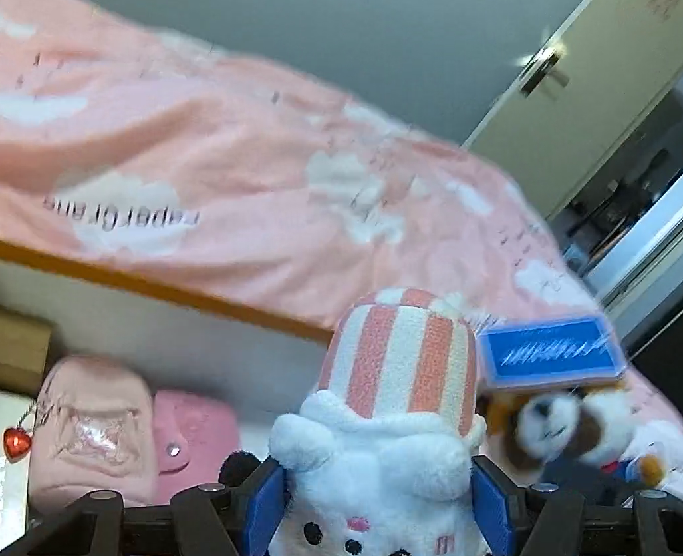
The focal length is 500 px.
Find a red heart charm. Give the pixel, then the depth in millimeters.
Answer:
[16, 442], 237 millimeters

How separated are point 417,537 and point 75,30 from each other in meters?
0.89

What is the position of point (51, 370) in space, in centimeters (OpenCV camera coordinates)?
(-19.3, 5.4, 28.2)

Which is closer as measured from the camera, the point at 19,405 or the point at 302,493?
the point at 302,493

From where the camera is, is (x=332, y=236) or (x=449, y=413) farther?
(x=332, y=236)

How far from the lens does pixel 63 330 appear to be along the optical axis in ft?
0.97

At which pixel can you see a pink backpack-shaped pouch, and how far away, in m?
(90, 429), 0.270 m

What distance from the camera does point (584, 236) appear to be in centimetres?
404.3

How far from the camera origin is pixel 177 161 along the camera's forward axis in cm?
50.5

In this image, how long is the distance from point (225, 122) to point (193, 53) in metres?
0.40

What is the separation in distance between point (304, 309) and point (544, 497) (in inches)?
16.54

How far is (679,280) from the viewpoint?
5.640ft

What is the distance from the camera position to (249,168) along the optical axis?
0.56 m

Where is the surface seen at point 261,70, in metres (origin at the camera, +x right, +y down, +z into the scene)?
(-0.167, -0.426, 0.940)

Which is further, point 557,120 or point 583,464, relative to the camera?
point 557,120

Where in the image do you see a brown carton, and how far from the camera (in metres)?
(5, 339), 0.255 metres

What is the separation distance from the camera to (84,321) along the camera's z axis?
0.30 metres

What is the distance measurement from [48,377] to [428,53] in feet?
6.35

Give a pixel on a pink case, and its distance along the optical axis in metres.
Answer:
(193, 429), 0.337 metres

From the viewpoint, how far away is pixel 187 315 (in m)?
0.32

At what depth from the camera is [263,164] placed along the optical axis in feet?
1.87
